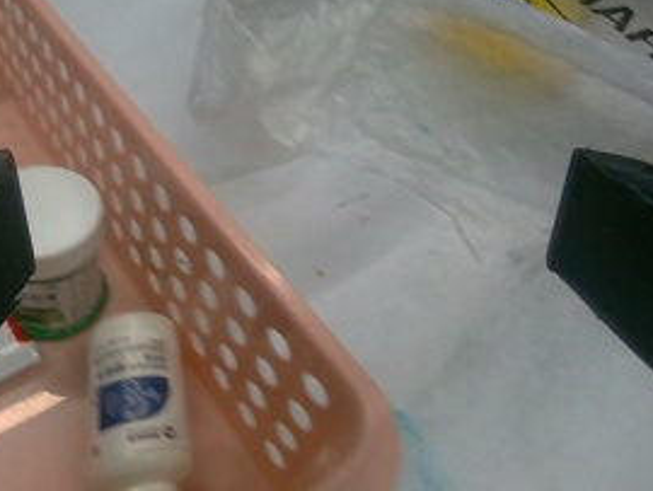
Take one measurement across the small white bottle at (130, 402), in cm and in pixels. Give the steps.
True span ≈ 2.8 cm
Endpoints: (92, 404), (184, 400)
Span in pixels = √((184 − 92)² + (404 − 400)²) = 92 px
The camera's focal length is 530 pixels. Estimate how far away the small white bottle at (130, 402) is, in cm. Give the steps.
Distance = focal length × true span / span in pixels = 530 × 2.8 / 92 = 16.1 cm
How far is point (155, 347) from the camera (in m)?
0.17
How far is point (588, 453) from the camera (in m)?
0.21
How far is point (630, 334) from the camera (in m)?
0.07
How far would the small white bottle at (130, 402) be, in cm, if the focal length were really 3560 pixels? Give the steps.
Distance = focal length × true span / span in pixels = 3560 × 2.8 / 92 = 108.3 cm
